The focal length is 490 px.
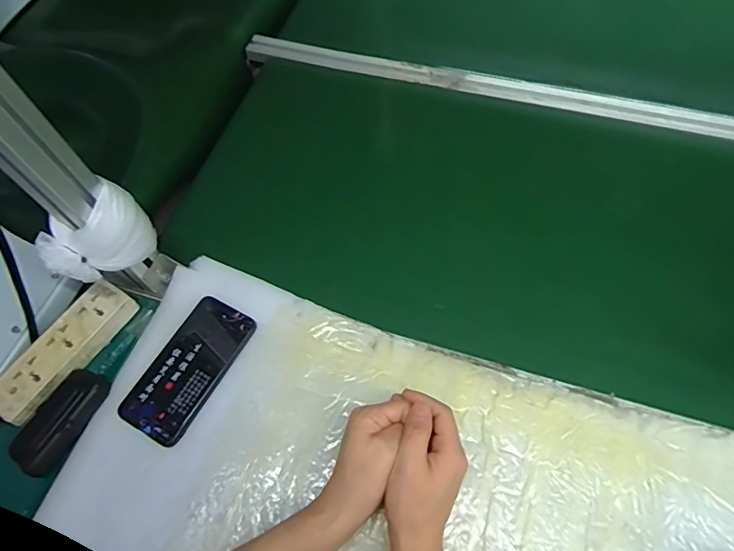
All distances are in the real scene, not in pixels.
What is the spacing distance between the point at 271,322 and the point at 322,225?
0.846 ft

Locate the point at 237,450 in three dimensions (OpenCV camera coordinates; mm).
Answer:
(-134, 181, 506)

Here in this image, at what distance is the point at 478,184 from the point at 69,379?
2.048 feet

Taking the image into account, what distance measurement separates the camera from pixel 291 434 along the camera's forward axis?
1.669 feet

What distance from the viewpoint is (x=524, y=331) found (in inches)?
31.32

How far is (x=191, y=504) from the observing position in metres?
0.485

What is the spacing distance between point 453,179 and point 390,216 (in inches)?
4.65

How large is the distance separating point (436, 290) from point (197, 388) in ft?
1.433

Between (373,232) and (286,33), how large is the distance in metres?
0.393

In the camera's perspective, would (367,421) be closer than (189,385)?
Yes

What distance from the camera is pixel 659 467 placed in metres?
0.466

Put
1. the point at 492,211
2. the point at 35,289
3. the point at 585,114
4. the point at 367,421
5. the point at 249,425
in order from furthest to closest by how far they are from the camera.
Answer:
the point at 492,211
the point at 585,114
the point at 35,289
the point at 249,425
the point at 367,421

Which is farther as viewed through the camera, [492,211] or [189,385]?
[492,211]

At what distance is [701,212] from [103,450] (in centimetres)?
80.5

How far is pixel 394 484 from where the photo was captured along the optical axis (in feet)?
1.327

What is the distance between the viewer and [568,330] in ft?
2.509

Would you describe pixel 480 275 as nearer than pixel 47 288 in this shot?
No

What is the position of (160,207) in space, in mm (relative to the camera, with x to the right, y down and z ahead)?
(-303, -100, 722)

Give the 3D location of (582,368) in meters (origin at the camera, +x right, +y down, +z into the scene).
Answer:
(0.329, 0.142, 0.743)

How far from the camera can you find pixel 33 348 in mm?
550

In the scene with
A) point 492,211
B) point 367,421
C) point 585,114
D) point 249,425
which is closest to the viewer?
point 367,421

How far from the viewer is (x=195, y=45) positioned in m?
0.814

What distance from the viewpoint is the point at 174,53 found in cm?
80.8
